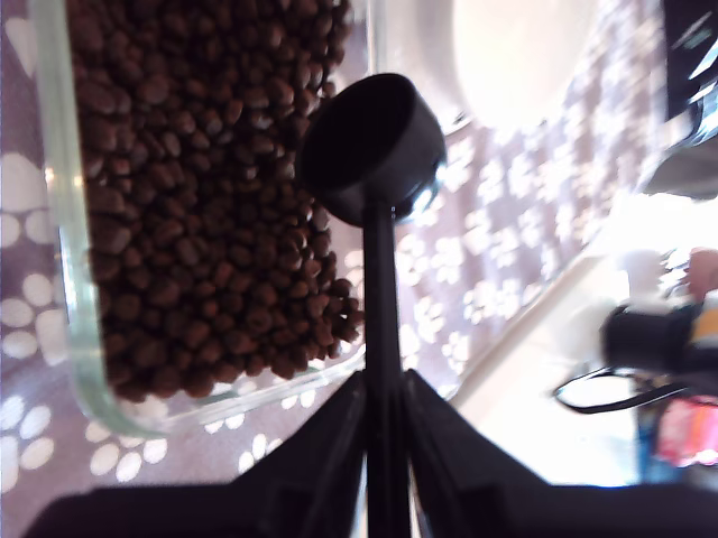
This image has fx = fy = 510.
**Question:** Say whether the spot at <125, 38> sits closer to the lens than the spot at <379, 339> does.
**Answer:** nope

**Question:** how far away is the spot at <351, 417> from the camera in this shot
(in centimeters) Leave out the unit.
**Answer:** 10.4

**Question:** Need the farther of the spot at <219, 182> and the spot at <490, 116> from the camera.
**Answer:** spot at <490, 116>

